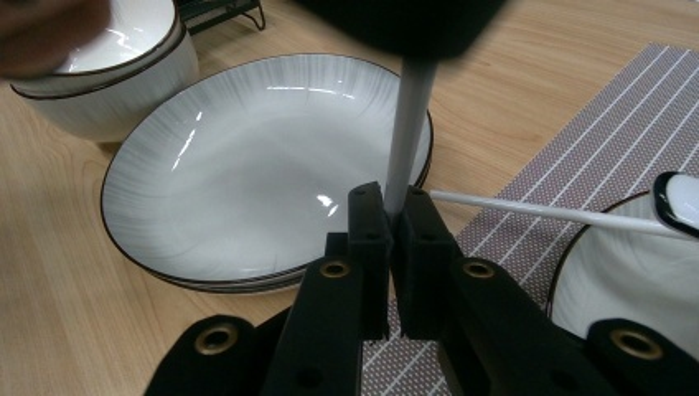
1. Where in the image do you see a wide shallow dish, and how far from the camera (in inches)?
(248, 165), 9.0 inches
2. distance from camera to the surface at (343, 228)?
7.4 inches or so.
